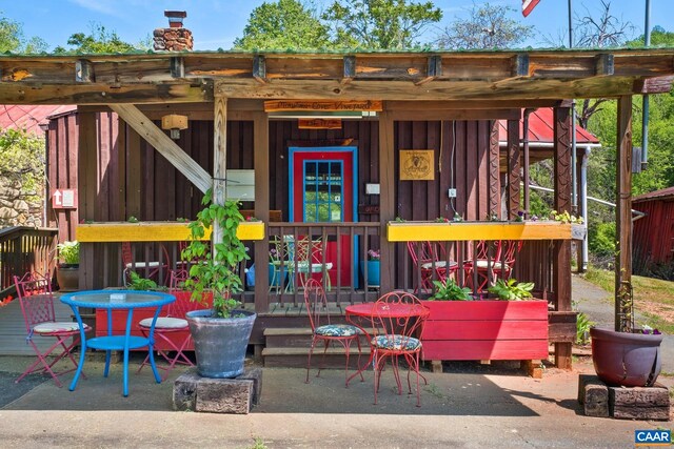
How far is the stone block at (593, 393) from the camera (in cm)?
466.4
